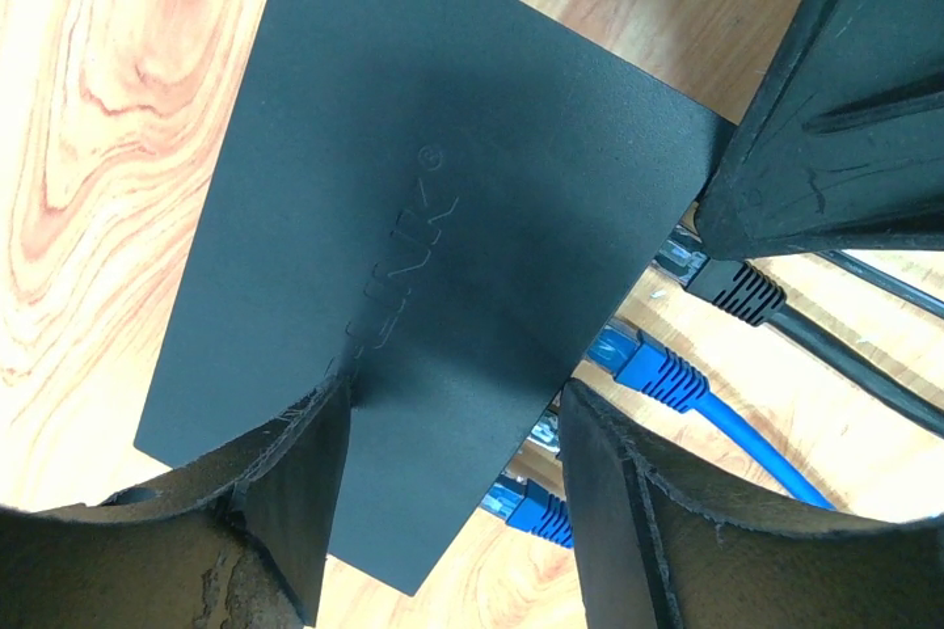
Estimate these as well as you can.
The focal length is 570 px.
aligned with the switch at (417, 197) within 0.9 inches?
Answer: No
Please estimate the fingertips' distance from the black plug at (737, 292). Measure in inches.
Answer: Roughly 2.9 inches
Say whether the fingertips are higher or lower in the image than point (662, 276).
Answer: Lower
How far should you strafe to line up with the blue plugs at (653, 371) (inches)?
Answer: 2.0 inches right
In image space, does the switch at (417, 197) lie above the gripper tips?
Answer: Yes
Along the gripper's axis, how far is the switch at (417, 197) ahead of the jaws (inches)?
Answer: Roughly 0.9 inches
